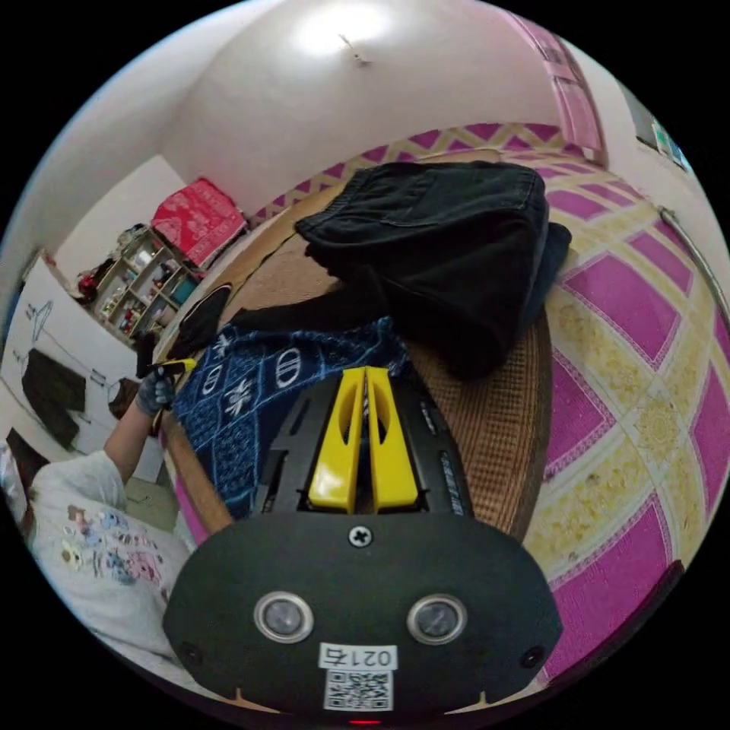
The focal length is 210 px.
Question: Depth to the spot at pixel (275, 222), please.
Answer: From the viewpoint of this photo, the spot at pixel (275, 222) is 54.5in away.

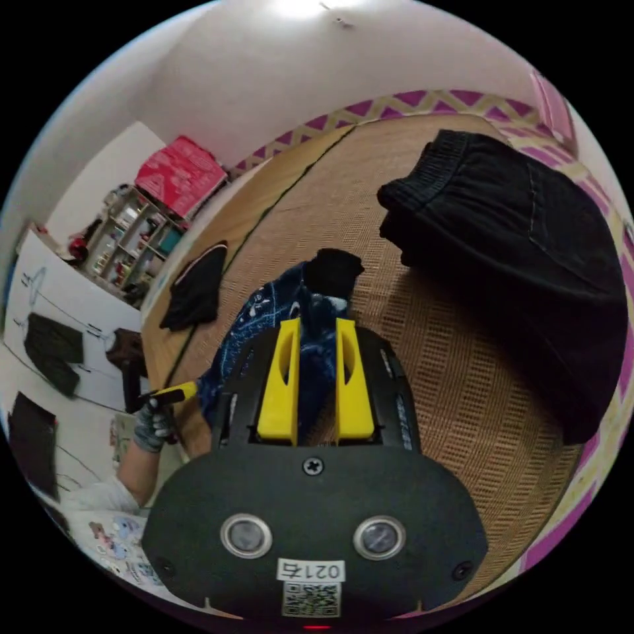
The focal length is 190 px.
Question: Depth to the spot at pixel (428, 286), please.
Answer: From the viewpoint of this photo, the spot at pixel (428, 286) is 9.1in away.

